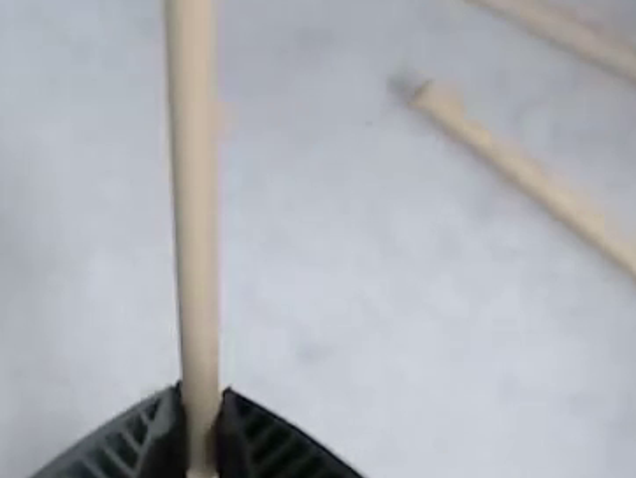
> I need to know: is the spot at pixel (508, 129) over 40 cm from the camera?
No
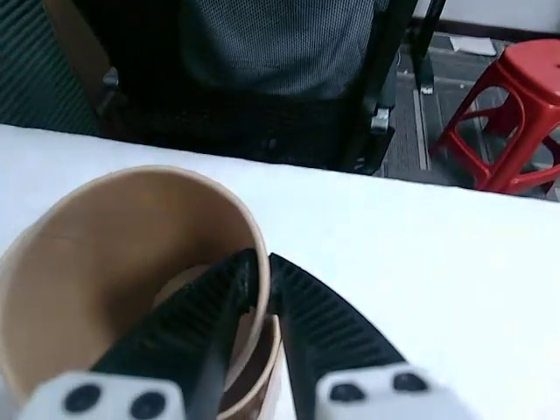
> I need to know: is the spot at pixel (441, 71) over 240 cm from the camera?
No
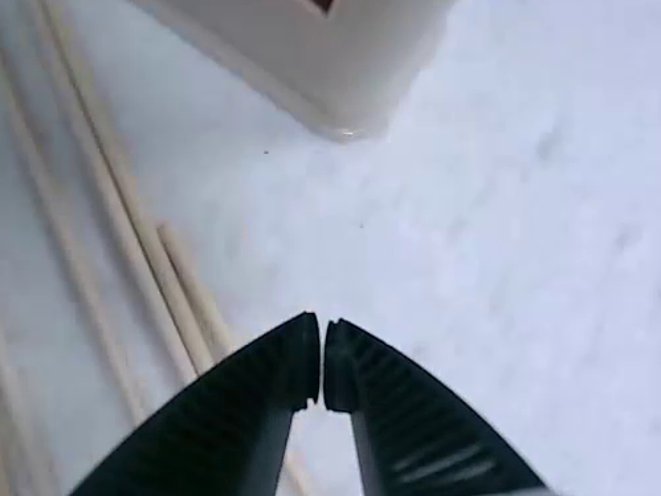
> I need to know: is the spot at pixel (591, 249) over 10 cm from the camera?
Yes
